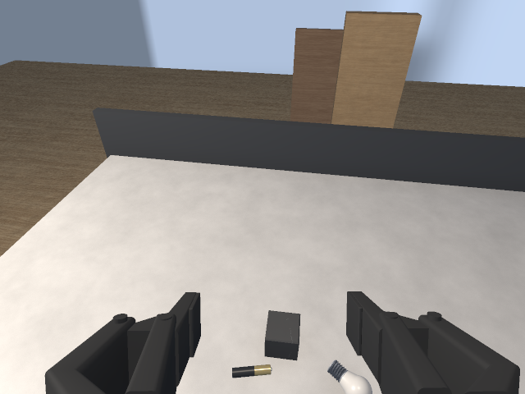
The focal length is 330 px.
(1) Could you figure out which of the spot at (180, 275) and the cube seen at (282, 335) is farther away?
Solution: The spot at (180, 275) lies farther out.
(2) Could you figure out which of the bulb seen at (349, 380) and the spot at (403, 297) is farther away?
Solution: The spot at (403, 297) lies farther out.
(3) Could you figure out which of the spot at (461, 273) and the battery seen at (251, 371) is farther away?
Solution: The spot at (461, 273) lies farther out.
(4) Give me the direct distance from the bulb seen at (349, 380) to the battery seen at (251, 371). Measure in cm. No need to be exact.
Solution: Somewhere around 11 cm.
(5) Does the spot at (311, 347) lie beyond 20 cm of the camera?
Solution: Yes.
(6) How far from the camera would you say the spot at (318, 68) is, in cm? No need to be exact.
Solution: It's about 273 cm away.
